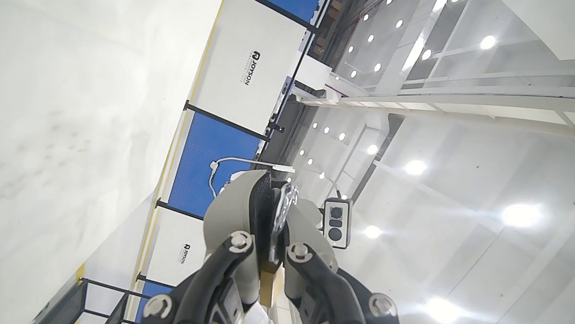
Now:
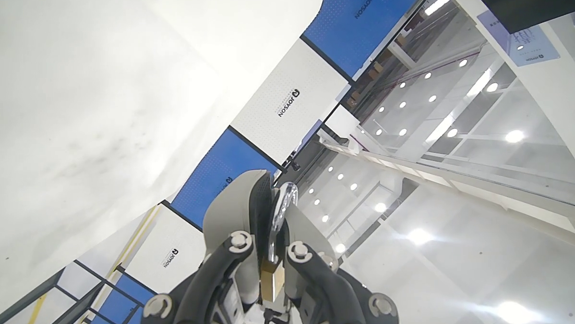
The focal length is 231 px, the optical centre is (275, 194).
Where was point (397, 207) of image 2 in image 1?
[389, 145]
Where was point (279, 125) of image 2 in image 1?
[249, 94]
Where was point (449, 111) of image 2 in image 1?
[418, 33]
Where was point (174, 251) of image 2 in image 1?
[186, 246]
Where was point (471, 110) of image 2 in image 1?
[440, 26]
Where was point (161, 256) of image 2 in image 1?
[176, 254]
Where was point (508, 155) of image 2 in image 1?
[486, 62]
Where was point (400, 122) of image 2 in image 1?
[372, 57]
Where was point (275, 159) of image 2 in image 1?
[256, 130]
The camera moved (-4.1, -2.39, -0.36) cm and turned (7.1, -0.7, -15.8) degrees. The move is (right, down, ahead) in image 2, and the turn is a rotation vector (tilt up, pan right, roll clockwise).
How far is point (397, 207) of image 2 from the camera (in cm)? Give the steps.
Match in image 1: (389, 145)
Lens distortion: small
Corrected for the turn = (389, 145) rotated by (-7.1, 0.7, 15.8) degrees = (396, 207)
Shift in x = 396 - 397 = -1 px, too small to triangulate
Depth by eye ≈ 546.1 cm
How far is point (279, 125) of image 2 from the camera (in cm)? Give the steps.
Match in image 1: (249, 94)
Lens distortion: small
Corrected for the turn = (249, 94) rotated by (-7.1, 0.7, 15.8) degrees = (276, 123)
Shift in x = 276 - 279 = -3 px, too small to triangulate
Depth by eye ≈ 304.7 cm
